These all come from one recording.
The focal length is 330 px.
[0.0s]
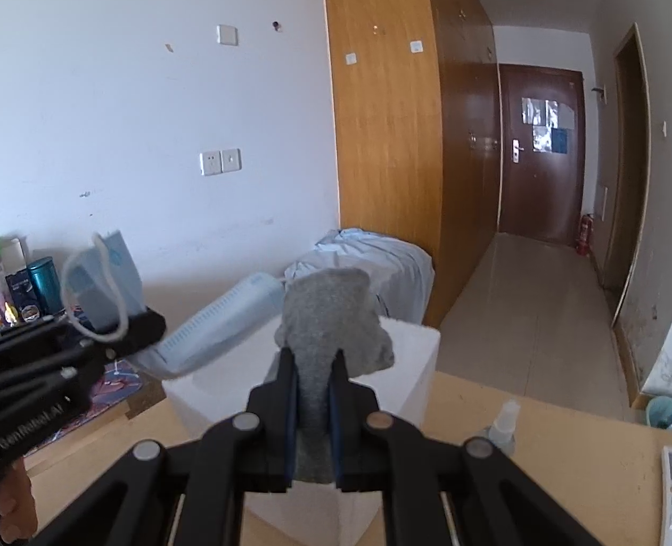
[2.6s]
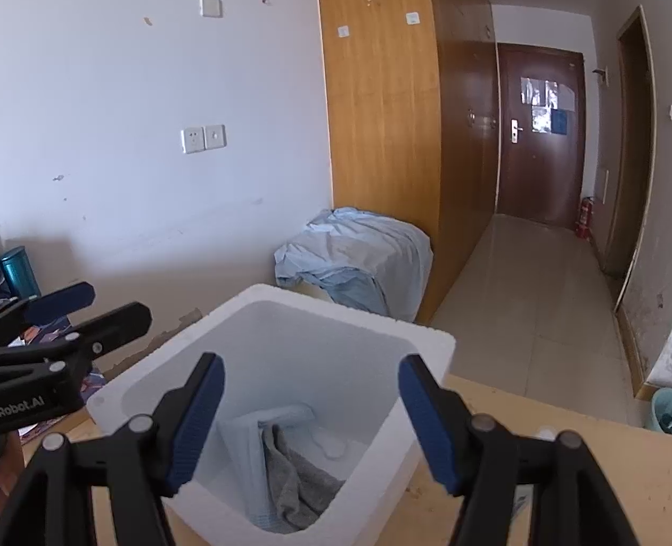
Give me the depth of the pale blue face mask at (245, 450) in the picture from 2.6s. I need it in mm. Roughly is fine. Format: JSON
{"value_mm": 208}
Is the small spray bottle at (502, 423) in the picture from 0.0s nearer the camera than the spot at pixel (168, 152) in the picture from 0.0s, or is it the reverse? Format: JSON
{"value": "small spray bottle at (502, 423) in the picture from 0.0s"}
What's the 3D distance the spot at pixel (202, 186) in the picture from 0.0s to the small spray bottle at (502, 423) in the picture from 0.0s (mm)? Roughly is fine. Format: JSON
{"value_mm": 1139}
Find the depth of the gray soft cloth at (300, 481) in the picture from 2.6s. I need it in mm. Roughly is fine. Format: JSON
{"value_mm": 207}
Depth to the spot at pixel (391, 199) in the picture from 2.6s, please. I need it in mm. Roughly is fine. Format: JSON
{"value_mm": 1547}
